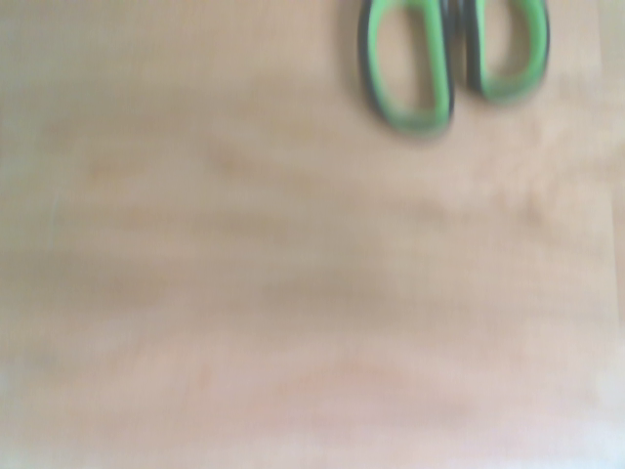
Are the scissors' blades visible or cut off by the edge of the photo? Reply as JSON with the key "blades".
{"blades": "cut off"}
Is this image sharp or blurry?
It is blurry, with soft edges and smeared wood grain.
depth from camera for the scissor near (x=437, y=63)
[millimetres]
238
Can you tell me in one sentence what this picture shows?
A blurry view of a light wooden surface with the green and black handles of a pair of scissors poking in at the top, toward the right.
For the log: distance between the point at (x=166, y=183) and the scissor near (x=437, y=63) in millimetres?
119
